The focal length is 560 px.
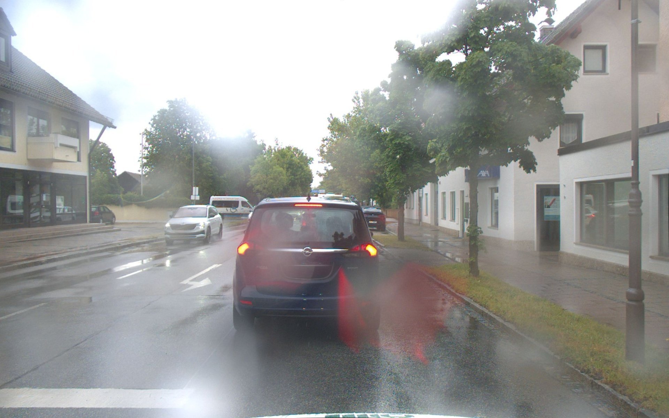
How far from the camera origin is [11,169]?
83.2 feet

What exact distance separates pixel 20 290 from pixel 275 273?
7.26m

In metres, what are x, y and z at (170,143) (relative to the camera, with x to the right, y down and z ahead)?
(-15.51, -5.39, 51.52)

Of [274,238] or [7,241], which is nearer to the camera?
[274,238]

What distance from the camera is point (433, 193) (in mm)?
40399

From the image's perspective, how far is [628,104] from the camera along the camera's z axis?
20.2 metres

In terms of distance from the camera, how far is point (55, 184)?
95.5 feet

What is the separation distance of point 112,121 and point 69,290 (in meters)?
26.0

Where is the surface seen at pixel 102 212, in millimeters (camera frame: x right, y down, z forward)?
(-17408, 497, 41297)

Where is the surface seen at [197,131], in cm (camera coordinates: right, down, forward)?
(-1312, -654, 5174)

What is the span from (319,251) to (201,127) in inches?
1885

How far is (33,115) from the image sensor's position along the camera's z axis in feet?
92.1

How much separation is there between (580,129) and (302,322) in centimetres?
1736

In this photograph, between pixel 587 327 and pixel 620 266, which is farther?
pixel 620 266

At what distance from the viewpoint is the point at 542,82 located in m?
10.6

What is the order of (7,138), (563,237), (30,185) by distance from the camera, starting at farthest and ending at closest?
1. (30,185)
2. (7,138)
3. (563,237)

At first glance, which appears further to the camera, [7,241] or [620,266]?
[7,241]

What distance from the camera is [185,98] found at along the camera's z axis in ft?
172

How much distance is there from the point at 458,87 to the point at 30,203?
23864 millimetres

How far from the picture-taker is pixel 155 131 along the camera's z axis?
54.9 m

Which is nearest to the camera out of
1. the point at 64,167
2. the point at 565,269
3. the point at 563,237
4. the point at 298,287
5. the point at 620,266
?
the point at 298,287

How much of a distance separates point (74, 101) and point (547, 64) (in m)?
28.8

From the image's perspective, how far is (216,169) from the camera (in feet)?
169
